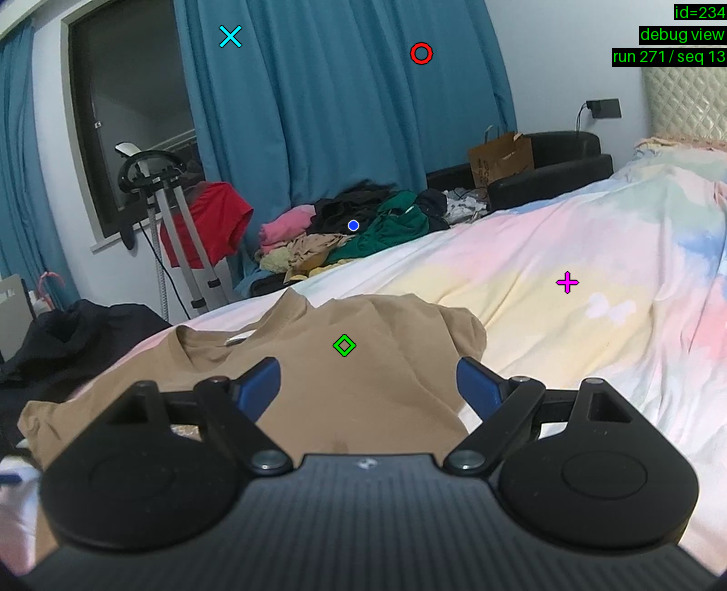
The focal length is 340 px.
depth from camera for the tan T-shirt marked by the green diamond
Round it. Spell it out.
Thirty-one centimetres.
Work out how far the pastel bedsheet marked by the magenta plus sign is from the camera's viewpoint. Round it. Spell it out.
Thirty-seven centimetres.
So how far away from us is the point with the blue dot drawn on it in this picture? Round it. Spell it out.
One hundred twenty-three centimetres.
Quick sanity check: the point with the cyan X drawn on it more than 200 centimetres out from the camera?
No.
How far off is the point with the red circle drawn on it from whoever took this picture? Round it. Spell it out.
One hundred thirty-eight centimetres.
